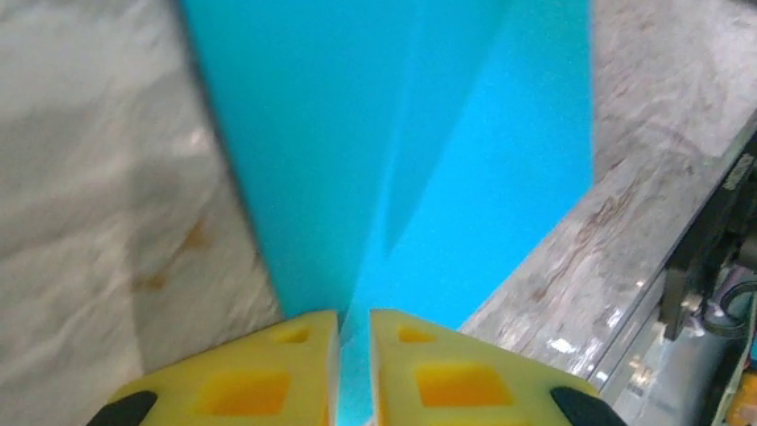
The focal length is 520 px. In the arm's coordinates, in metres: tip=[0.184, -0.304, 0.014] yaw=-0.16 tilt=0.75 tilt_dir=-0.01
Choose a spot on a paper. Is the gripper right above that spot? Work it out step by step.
Paper: pixel (375, 24)
Spot straight below the gripper: (341, 332)
Error right in the image ≈ 0.007 m
Error up in the image ≈ 0.055 m
Image right, in the arm's axes = (cos(yaw), sin(yaw)) = (cos(-0.16), sin(-0.16)) = (0.987, -0.159)
Image up, in the arm's axes = (-sin(yaw), cos(yaw)) = (0.159, 0.987)
Move = error right · image right + error up · image up = 0.007 · (0.987, -0.159) + 0.055 · (0.159, 0.987) = (0.016, 0.053) m
Target = tip + move = (0.184, -0.304) + (0.016, 0.053) = (0.200, -0.251) m
Distance to move = √(0.016² + 0.053²) = 0.055 m
Lined up (within 0.02 m)? 0.055 ≥ 0.02, so no
